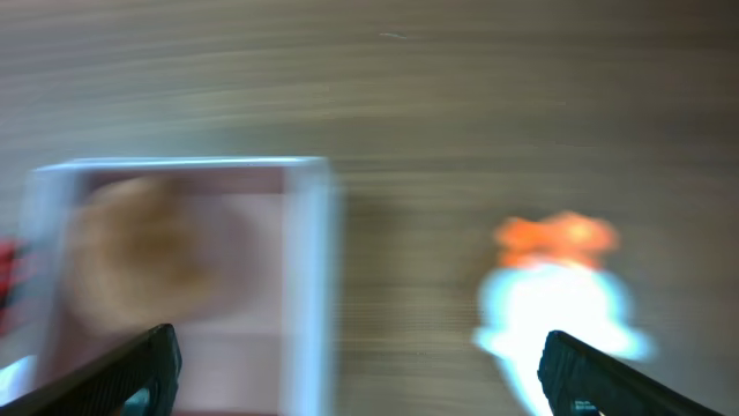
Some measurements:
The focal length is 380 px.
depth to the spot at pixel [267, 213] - 340 mm
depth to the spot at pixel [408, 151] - 342 mm
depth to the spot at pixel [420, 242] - 324 mm
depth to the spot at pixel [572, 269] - 307 mm
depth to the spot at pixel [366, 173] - 341 mm
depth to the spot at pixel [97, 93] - 386 mm
